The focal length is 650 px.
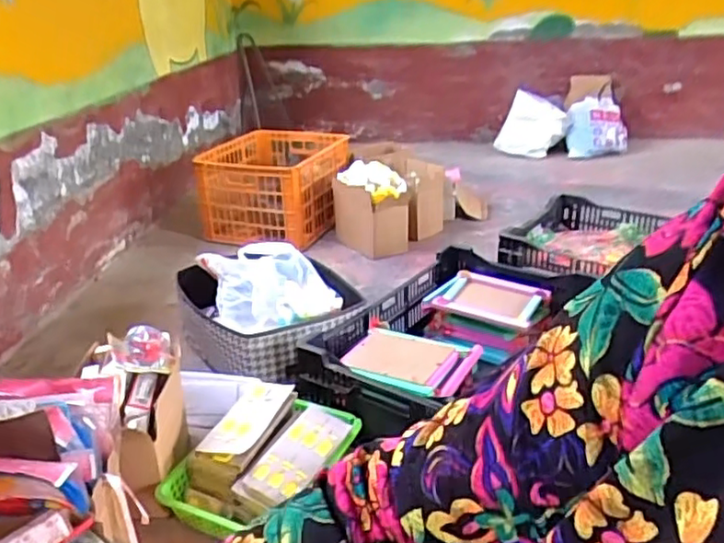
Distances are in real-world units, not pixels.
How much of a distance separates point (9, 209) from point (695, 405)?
182.3cm

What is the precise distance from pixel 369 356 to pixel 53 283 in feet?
3.703

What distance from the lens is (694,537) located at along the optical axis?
21.0cm

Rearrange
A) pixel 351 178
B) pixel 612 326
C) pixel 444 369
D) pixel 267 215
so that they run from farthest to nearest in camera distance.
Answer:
1. pixel 267 215
2. pixel 351 178
3. pixel 444 369
4. pixel 612 326

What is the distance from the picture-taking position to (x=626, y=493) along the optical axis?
0.229m

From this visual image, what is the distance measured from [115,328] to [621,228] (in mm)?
1511

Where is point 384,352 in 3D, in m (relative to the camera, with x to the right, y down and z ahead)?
(0.043, 0.153, 1.230)

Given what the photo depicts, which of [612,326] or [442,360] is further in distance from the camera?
[442,360]

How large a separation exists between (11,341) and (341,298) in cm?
88.6

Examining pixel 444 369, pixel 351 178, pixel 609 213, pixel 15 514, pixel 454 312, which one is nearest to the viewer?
pixel 15 514

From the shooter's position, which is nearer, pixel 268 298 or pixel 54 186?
pixel 268 298

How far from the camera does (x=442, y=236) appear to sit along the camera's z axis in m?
2.308

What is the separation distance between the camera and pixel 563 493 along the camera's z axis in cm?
27.0

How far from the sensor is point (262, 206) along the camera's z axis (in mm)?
2299

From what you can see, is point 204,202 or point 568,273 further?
point 204,202

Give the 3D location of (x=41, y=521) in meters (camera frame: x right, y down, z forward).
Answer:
(-0.377, 0.294, 0.749)

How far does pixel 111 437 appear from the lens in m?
0.970

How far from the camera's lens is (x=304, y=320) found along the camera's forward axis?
1.378 m

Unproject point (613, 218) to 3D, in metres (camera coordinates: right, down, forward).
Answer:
(0.689, -0.145, 1.795)

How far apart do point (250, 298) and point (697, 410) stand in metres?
1.388

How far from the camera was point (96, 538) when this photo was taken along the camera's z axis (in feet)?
2.598

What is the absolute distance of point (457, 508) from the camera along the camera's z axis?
31.0 centimetres

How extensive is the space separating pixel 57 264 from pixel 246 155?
3.313ft
